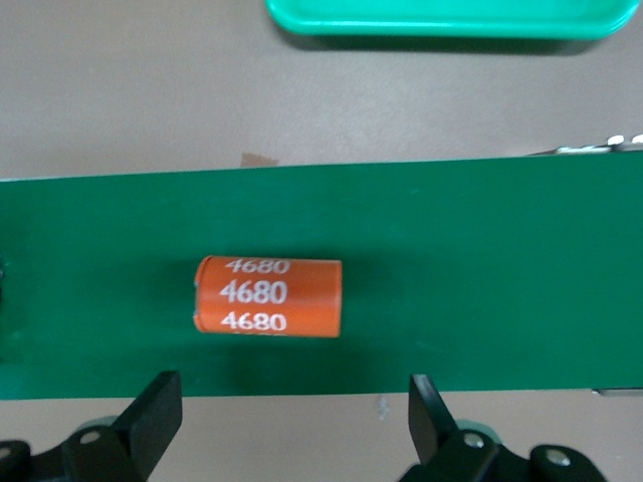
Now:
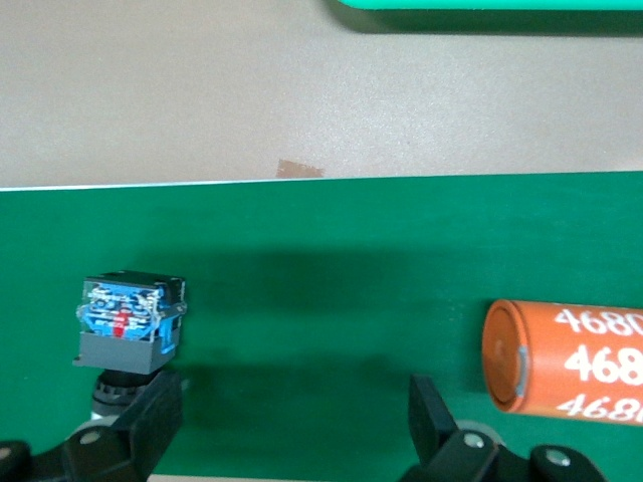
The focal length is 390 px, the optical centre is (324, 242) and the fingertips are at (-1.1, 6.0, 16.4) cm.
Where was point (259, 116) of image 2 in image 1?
[225, 118]
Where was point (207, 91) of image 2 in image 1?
[182, 98]
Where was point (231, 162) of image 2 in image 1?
[203, 155]
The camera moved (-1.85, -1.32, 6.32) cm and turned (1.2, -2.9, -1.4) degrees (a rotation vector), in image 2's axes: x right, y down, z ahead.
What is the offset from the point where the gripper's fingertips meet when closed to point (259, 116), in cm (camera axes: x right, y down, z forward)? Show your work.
In image 1: (225, 118)
Lens distortion: small
With the camera's turn undone = (225, 118) rotated by (-1.2, 2.9, 1.4) degrees = (249, 126)
Parallax in x = 249 − 259 = -10 px
Pixels from centre = 249 − 324 = -75 px
Depth = (focal length × move right − pixels from centre × move ahead) ÷ parallax = (390 × (-1.85) − (-75) × 6.32) ÷ (-10) = (-721.5 − (-474)) ÷ (-10) = -247.5 ÷ (-10) = 24.8 cm
Right of the camera = (x − centre x) × depth ÷ focal length = (259 − 324) × 24.8 ÷ 390 = -4.1 cm
Down from the camera = (y − centre y) × depth ÷ focal length = (116 − 242) × 24.8 ÷ 390 = -8.0 cm
Offset = (right, down, depth) − fingertips = (-4.1, -8.0, 24.8) − (-1.1, 6.0, 16.4) = (-3.0, -14.0, 8.4) cm
Between the fingers? no
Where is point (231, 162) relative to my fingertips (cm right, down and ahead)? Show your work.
In image 1: (203, 155)
Lens distortion: small
With the camera's turn undone = (203, 155) rotated by (-1.2, 2.9, 1.4) degrees = (227, 162)
Parallax in x = 227 − 231 = -4 px, too small to triangulate
Estimated depth ≈ 24.8 cm
Right of the camera = (x − centre x) × depth ÷ focal length = (231 − 324) × 24.8 ÷ 390 = -5.9 cm
Down from the camera = (y − centre y) × depth ÷ focal length = (162 − 242) × 24.8 ÷ 390 = -5.1 cm
Offset = (right, down, depth) − fingertips = (-5.9, -5.1, 24.8) − (-1.1, 6.0, 16.4) = (-4.8, -11.1, 8.4) cm
Between the fingers? no
